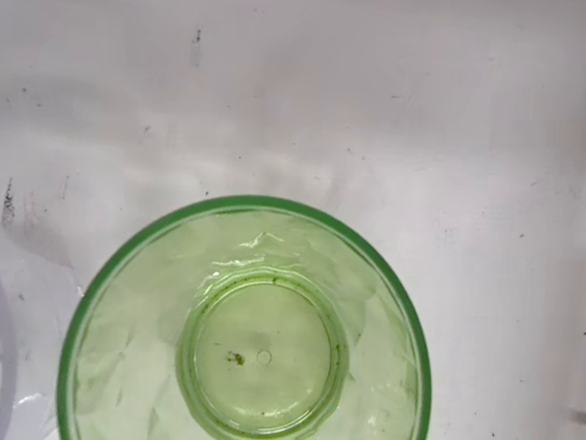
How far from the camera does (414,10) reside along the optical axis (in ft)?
0.79

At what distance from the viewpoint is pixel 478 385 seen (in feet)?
0.72

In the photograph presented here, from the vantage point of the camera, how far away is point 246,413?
0.720 ft

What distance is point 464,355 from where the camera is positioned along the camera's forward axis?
0.22 m

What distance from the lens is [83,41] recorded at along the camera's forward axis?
0.24 meters

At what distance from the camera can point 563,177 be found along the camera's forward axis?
23.1cm

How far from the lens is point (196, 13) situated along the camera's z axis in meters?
0.24

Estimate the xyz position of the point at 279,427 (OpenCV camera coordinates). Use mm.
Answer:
(-4, 73, 219)

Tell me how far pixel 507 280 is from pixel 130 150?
0.500 ft

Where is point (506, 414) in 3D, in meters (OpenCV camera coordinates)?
(0.084, 0.071, 0.220)

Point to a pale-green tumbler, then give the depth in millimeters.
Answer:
(244,393), 220 millimeters

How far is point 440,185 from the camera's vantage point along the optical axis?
231mm

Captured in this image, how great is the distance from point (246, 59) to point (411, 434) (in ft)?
0.50

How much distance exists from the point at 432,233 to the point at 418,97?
0.05m

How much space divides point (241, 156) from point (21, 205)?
0.270 feet
